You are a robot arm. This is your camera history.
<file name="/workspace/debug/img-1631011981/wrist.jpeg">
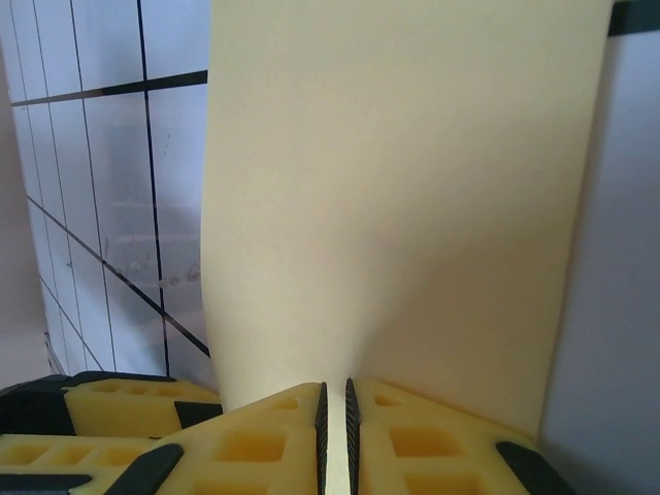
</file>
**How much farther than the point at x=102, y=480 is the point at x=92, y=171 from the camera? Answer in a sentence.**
The range offset of the point at x=92, y=171 beyond the point at x=102, y=480 is 5.9 in.

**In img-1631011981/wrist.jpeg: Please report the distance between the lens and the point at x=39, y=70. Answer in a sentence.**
The point at x=39, y=70 appears at a camera distance of 12.2 in.

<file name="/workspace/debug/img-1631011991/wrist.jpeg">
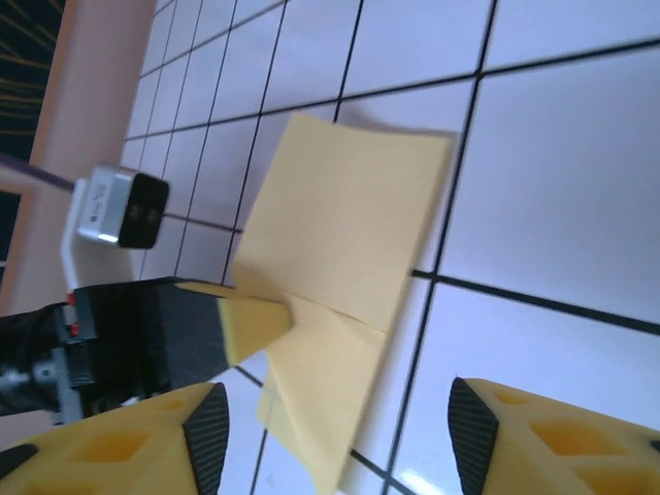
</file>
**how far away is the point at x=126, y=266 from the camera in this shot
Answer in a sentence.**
The point at x=126, y=266 is at a depth of 9.3 in.

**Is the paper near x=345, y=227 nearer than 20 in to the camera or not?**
Yes

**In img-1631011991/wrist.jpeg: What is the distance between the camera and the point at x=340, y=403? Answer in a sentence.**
The point at x=340, y=403 sits 8.5 in from the camera.

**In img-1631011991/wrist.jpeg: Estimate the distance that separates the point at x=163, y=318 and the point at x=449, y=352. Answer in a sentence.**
In the real scene, the point at x=163, y=318 and the point at x=449, y=352 are separated by 5.6 in, point to point.

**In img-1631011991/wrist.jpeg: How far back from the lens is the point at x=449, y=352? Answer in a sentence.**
The image puts the point at x=449, y=352 at a depth of 7.3 in.

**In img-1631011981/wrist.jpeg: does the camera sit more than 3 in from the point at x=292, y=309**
Yes

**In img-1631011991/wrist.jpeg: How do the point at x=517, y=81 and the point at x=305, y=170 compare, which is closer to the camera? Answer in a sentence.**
Looking at the point at x=517, y=81 and the point at x=305, y=170, the camera sits closer to the point at x=517, y=81.

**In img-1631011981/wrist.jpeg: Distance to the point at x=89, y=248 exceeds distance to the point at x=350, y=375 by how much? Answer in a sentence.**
The difference in camera distance, the point at x=89, y=248 minus the point at x=350, y=375, is 7.3 in.

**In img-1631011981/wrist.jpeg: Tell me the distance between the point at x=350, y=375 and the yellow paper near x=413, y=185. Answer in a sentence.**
The direct distance between the point at x=350, y=375 and the yellow paper near x=413, y=185 works out to 1.9 in.

